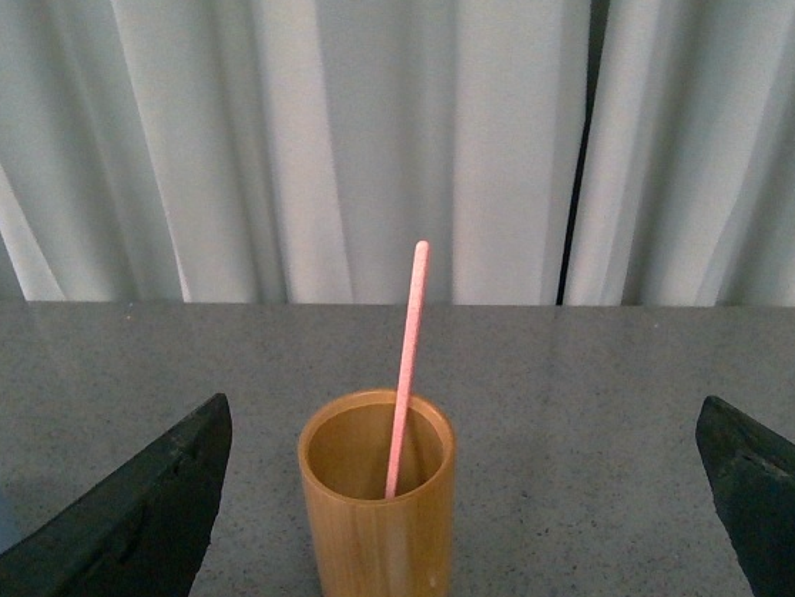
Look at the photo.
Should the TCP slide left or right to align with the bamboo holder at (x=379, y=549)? left
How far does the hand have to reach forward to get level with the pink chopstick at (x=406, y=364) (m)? about 0.170 metres
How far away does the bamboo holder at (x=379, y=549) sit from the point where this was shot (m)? about 0.279 metres
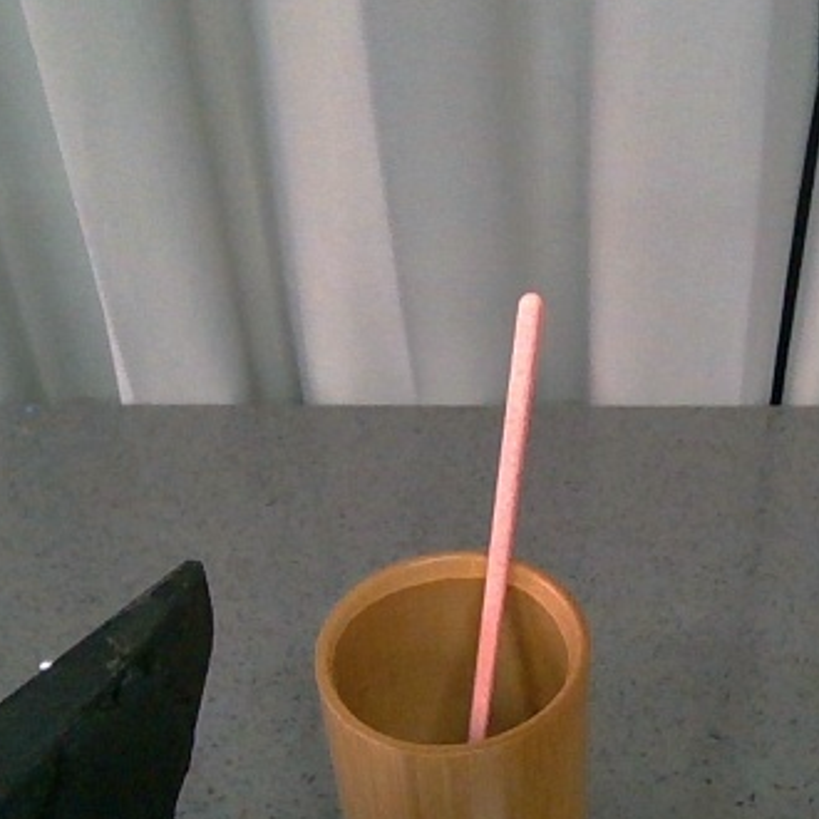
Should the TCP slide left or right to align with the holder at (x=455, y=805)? left
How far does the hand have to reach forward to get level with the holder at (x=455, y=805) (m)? about 0.100 metres
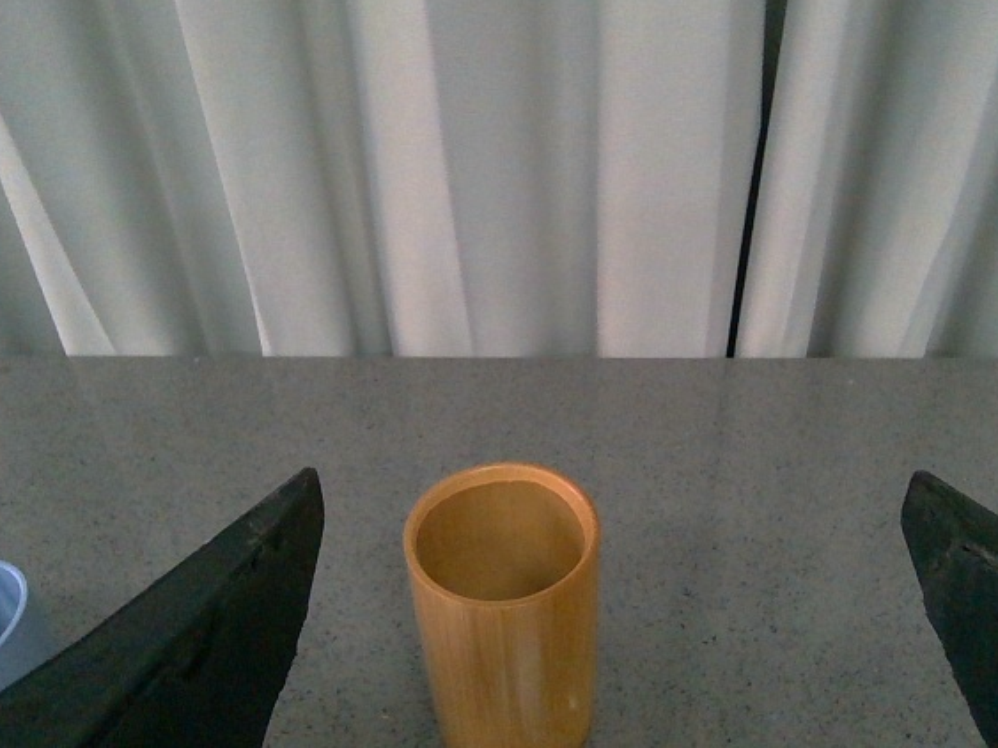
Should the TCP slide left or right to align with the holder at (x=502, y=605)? left
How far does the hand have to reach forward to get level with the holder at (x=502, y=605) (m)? about 0.101 metres
